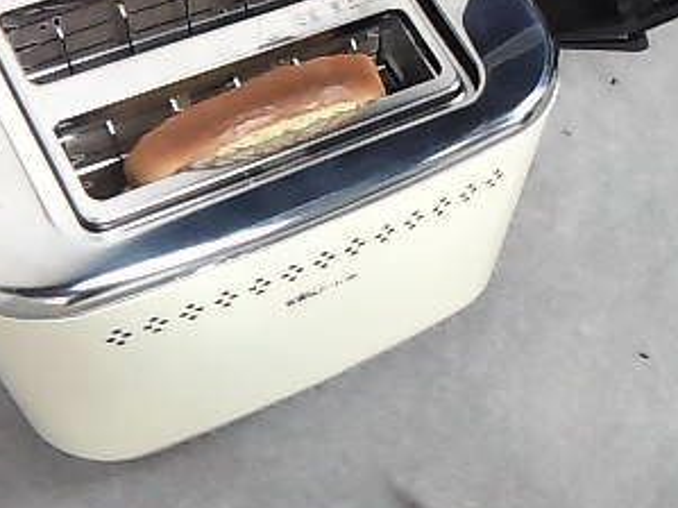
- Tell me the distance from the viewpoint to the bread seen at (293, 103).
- 359 mm
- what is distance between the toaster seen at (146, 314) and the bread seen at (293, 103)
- 90 mm
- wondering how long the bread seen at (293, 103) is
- 99 mm
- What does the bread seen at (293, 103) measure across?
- 23 mm
